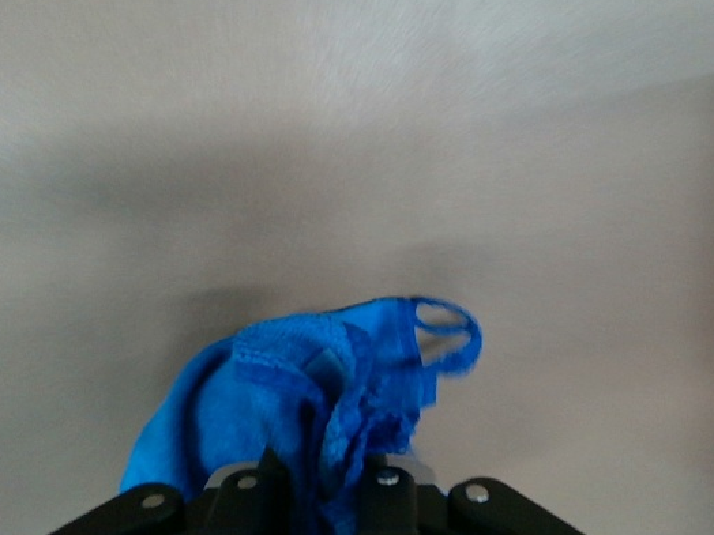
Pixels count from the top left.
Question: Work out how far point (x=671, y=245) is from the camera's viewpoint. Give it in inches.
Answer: 7.8 in from the camera.

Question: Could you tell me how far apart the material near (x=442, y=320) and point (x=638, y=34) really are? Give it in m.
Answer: It comes to 0.121 m.

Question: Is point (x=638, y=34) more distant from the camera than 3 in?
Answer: yes

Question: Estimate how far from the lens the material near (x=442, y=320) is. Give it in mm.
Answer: Close to 199 mm.

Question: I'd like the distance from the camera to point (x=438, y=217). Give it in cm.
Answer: Point (x=438, y=217) sits about 18.8 cm away.

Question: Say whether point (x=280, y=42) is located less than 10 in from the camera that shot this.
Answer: yes

